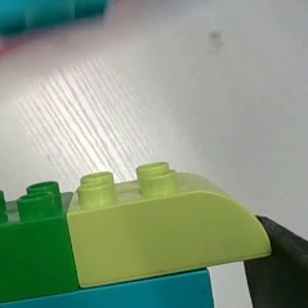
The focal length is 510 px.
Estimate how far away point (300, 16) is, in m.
0.45
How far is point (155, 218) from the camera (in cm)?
12.0
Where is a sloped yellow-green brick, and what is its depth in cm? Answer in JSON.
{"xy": [154, 236], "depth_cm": 12.0}
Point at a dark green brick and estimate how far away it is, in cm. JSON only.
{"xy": [8, 249], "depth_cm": 12.0}
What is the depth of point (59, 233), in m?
0.12
